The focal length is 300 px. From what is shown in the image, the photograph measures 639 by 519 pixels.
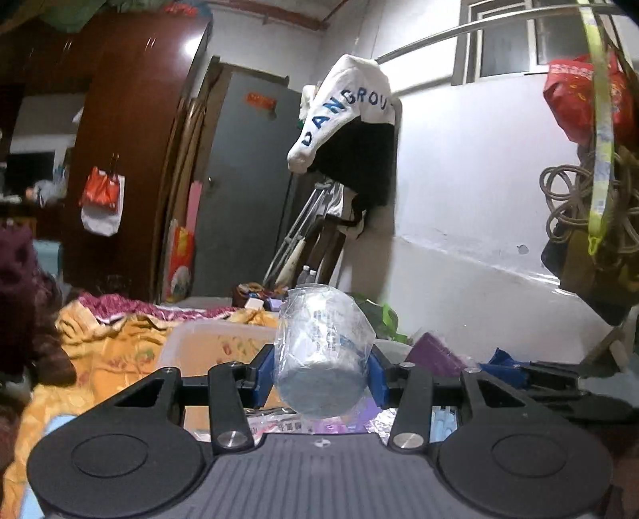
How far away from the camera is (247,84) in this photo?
2.117 metres

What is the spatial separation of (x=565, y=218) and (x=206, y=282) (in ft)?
8.436

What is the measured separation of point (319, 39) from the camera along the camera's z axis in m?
2.325

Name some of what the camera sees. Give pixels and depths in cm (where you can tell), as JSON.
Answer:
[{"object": "orange flowered bedspread", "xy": [108, 347], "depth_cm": 74.1}, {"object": "rail", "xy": [459, 28]}]

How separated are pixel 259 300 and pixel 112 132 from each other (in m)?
1.675

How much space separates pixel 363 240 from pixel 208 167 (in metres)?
1.586

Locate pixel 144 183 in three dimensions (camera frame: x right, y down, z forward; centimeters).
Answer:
(-126.7, -72.6, 180.1)

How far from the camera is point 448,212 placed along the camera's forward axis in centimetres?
98.0

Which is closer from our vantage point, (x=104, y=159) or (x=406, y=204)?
(x=406, y=204)

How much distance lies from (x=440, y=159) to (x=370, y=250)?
0.551 meters

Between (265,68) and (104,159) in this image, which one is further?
(265,68)

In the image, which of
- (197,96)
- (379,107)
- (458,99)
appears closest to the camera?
(458,99)

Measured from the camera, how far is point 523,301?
27.14 inches

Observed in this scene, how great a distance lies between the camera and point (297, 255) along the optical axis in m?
1.820

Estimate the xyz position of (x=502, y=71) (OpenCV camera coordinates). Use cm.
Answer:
(71.6, -83.5, 77.6)

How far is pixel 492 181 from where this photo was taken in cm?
80.4

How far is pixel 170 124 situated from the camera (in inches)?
68.42

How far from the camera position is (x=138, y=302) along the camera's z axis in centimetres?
102.1
